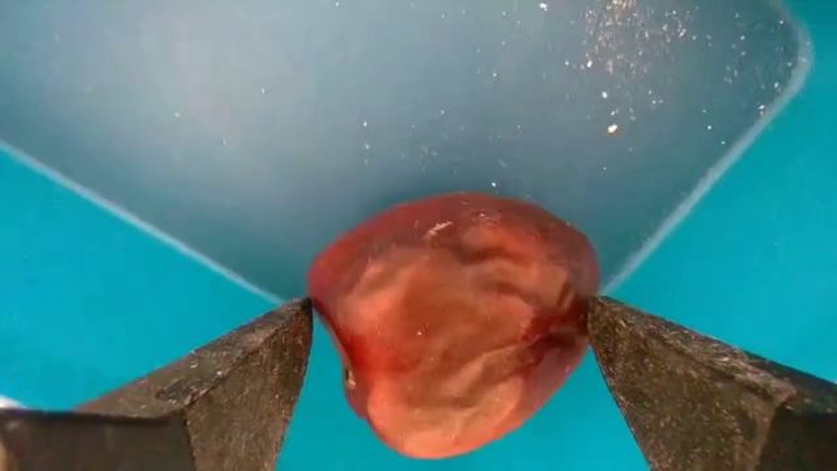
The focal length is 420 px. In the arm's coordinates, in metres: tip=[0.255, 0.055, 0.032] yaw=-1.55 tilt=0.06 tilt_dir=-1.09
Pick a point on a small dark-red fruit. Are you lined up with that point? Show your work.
Small dark-red fruit: pixel (450, 321)
Going straight down, the gripper lands at: (461, 313)
Gap right in the image: about -0.005 m
Gap up in the image: about 0.007 m
Image right, in the arm's axes = (cos(yaw), sin(yaw)) = (cos(-1.55), sin(-1.55)) = (0.021, -1.000)
Image up, in the arm's axes = (-sin(yaw), cos(yaw)) = (1.000, 0.021)
Move = gap right * image right + gap up * image up = -0.005 * (0.021, -1.000) + 0.007 * (1.000, 0.021) = (0.007, 0.005) m
Target = tip + move = (0.255, 0.055) + (0.007, 0.005) = (0.262, 0.060) m
Distance to move = sqrt(0.007^2 + 0.005^2) = 0.009 m
Lined up (within 0.02 m)? 0.009 < 0.02, so yes
